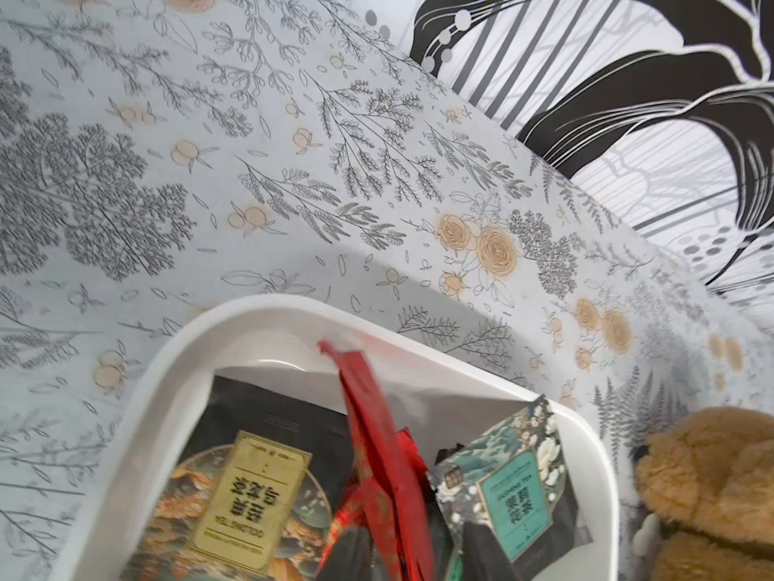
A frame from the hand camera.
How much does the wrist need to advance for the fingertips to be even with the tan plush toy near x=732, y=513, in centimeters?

11.8

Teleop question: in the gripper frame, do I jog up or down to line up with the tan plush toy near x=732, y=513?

down

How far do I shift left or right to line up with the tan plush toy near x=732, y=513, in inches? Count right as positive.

+9.0

